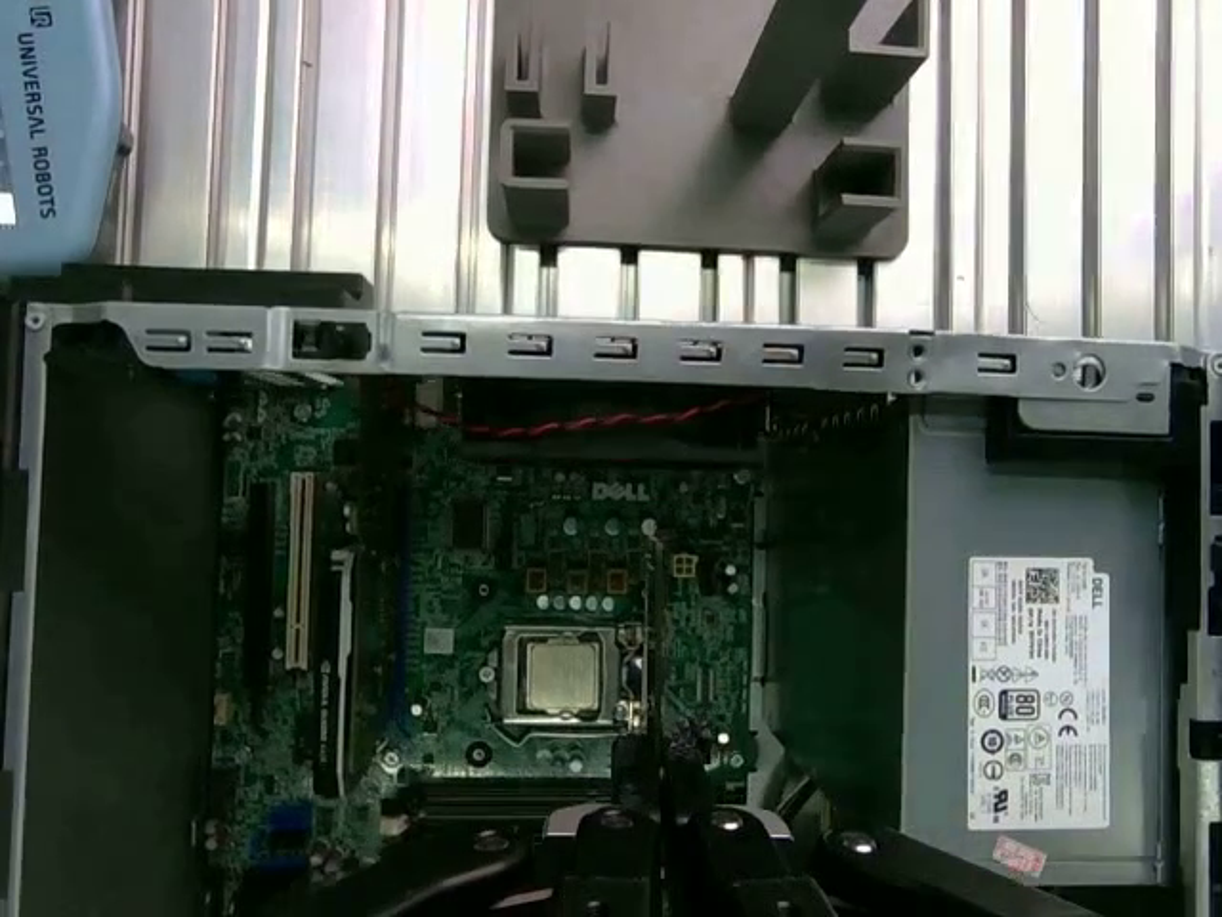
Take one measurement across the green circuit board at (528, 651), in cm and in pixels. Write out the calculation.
True size ≈ 24.2 cm
Edges: (218, 640), (749, 660)
Size in pixels = sqrt((749 - 218)^2 + (660 - 640)^2) = 531 px
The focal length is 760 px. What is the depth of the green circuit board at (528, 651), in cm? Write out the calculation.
Depth = focal length * true size / size in pixels = 760 * 24.2 / 531 = 34.6 cm
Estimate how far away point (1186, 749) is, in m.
0.210
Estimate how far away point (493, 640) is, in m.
0.346
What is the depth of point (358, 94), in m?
0.364
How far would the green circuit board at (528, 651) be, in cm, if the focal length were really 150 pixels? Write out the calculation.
Depth = focal length * true size / size in pixels = 150 * 24.2 / 531 = 6.8 cm
